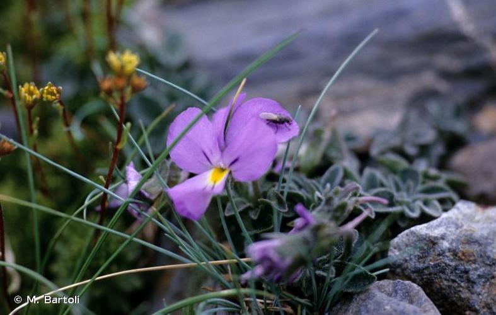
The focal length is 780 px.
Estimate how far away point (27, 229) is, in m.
0.226
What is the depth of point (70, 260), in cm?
21.2
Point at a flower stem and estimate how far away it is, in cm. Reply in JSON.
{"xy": [113, 159], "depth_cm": 15.8}
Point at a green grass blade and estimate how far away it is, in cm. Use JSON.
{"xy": [181, 135], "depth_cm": 15.0}
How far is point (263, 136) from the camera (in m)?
0.153
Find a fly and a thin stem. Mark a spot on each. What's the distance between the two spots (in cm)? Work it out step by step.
Fly: pixel (275, 118), depth ≈ 16.1 cm
Thin stem: pixel (28, 162), depth ≈ 16.9 cm
Offset across the image ≈ 5.4 cm
Depth offset = 16.9 - 16.1 = 0.8 cm
Straight-line distance = √(offset across the image² + depth offset²) = √(5.4² + 0.8²) = 5.5 cm
